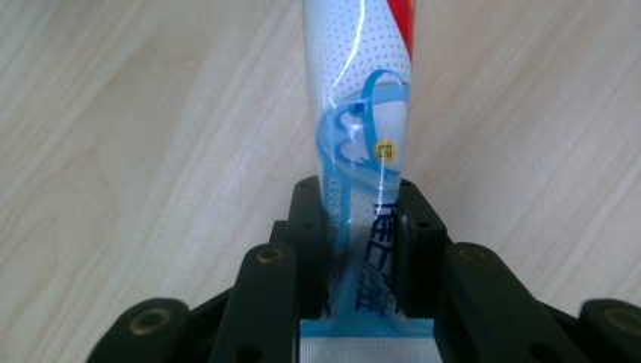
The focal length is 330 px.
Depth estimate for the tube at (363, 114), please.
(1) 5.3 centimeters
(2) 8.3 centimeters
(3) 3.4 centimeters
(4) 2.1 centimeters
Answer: 2
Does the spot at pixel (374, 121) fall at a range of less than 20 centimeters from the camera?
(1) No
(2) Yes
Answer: 2
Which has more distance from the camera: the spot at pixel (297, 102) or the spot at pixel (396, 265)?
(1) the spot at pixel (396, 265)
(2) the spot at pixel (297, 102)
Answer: 2
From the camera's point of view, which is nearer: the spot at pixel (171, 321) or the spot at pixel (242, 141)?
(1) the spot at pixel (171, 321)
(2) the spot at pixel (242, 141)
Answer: 1
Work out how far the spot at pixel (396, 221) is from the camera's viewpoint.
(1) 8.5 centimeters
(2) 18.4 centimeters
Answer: 1
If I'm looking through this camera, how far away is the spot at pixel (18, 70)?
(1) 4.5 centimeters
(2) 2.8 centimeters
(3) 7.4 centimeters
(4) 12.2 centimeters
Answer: 4
